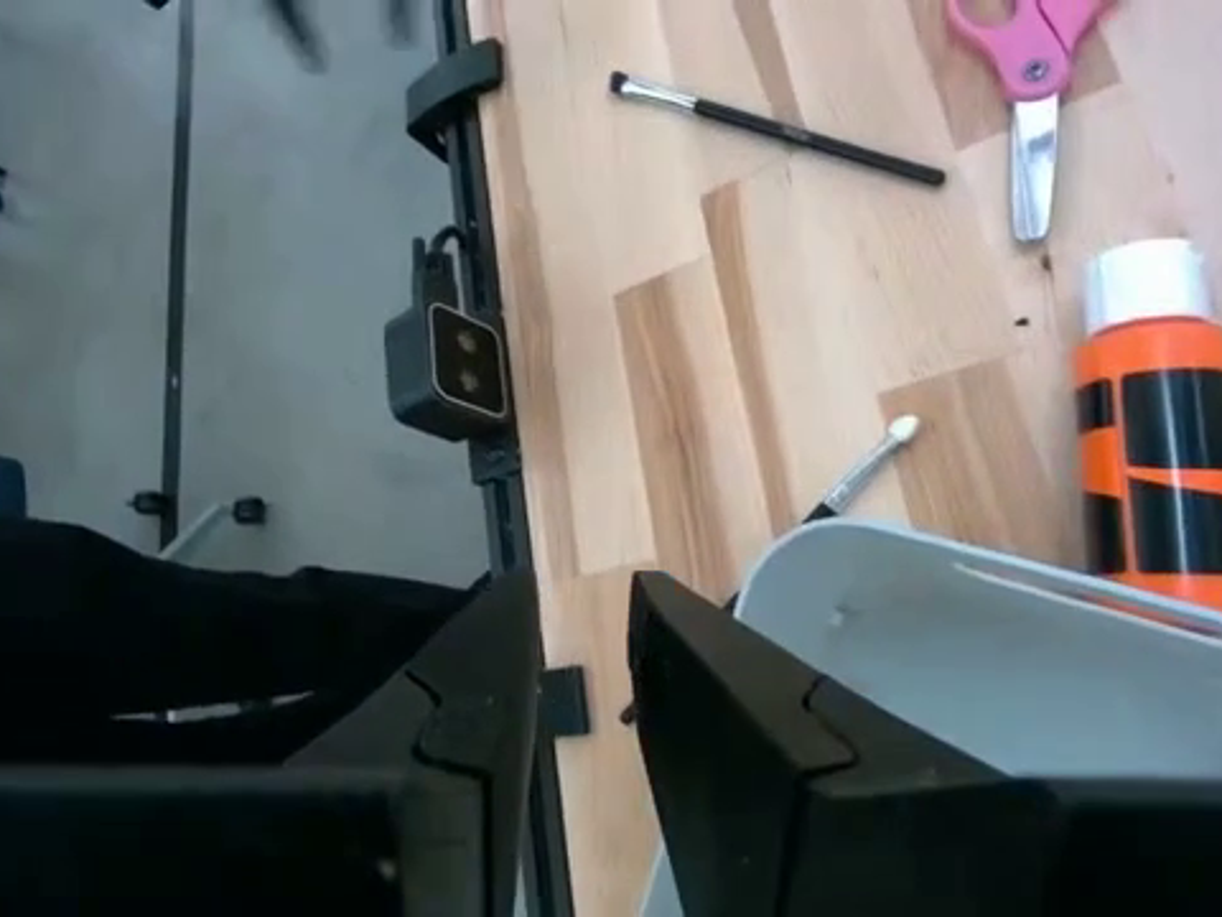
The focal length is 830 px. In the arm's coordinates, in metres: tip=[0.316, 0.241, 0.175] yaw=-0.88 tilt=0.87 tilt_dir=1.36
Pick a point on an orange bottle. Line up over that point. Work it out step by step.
Orange bottle: at (1172, 543)
Spot straight below the gripper: (899, 663)
Offset right in the picture: about 0.069 m
Offset up in the picture: about 0.024 m
Picture right, in the arm's axes = (cos(yaw), sin(yaw)) = (cos(-0.88), sin(-0.88)) = (0.637, -0.771)
Picture up, in the arm's axes = (-sin(yaw), cos(yaw)) = (0.771, 0.637)
Move = offset right * picture right + offset up * picture up = 0.069 * (0.637, -0.771) + 0.024 * (0.771, 0.637) = (0.062, -0.038) m
Goal = tip + move = (0.316, 0.241) + (0.062, -0.038) = (0.378, 0.203) m
Distance to move = sqrt(0.062^2 + (-0.038)^2) = 0.073 m
Already lined up (within 0.02 m)? 0.073 >= 0.02, so no
